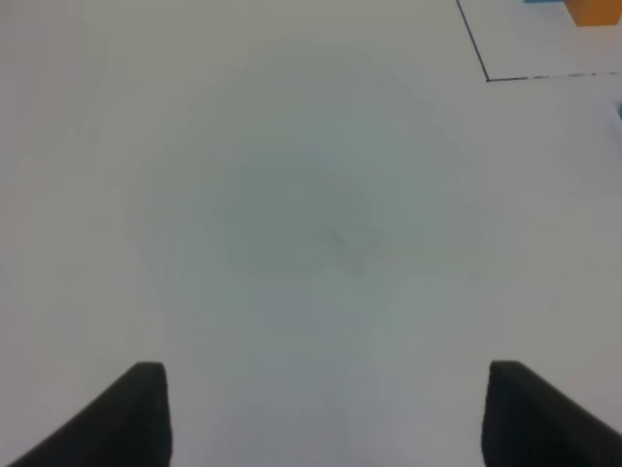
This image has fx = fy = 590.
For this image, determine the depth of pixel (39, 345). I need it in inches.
about 14.2 inches
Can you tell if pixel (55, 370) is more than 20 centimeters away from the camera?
yes
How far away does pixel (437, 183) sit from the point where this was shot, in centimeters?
about 43.6 centimeters
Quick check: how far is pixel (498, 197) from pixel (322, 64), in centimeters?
about 19.0 centimeters
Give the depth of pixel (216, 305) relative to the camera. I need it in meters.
about 0.378 meters
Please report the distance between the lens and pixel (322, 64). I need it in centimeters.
about 50.9 centimeters
